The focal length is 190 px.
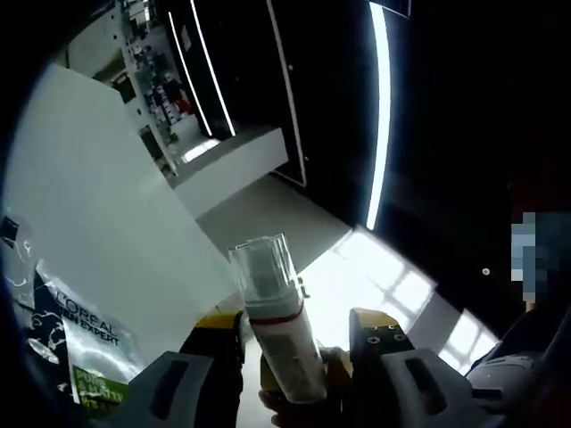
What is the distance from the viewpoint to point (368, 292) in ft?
7.89

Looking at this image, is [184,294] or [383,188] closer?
[184,294]

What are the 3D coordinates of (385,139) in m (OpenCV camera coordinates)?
(0.906, -0.853, 1.583)

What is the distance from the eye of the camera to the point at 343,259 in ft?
9.04

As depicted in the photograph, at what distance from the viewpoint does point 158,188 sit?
1.871 feet

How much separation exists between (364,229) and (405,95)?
2.21 metres

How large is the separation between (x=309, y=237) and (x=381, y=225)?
3.881 feet

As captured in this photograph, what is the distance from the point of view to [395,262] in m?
2.61

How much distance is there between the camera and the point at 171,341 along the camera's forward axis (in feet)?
0.51

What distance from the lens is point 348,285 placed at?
2504mm

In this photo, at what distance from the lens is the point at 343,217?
10.464 ft

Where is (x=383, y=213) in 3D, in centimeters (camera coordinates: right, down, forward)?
(133.0, -17.8, 262.3)

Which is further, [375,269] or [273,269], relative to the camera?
[375,269]

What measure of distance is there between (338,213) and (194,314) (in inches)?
123.50

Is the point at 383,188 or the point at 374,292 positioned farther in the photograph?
the point at 374,292

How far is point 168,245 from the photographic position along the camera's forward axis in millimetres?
372

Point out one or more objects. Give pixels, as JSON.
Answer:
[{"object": "white table", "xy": [98, 241]}, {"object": "red band", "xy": [277, 319]}]

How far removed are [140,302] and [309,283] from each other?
256.9 cm
